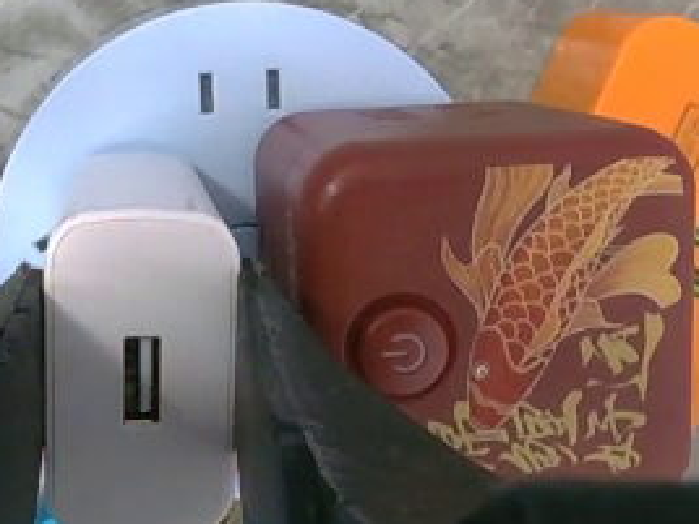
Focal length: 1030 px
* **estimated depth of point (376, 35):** 22 cm
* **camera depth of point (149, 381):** 14 cm
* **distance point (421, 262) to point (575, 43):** 10 cm
